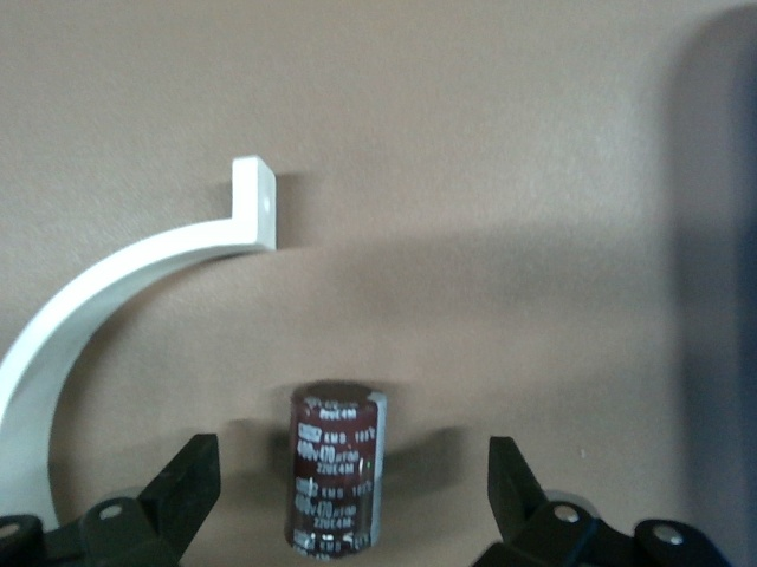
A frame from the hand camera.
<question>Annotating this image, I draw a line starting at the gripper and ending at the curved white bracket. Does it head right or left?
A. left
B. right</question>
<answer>A</answer>
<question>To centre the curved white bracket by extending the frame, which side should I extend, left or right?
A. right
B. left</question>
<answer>B</answer>
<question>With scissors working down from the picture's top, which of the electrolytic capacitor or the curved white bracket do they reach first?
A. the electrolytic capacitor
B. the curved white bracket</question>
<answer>B</answer>
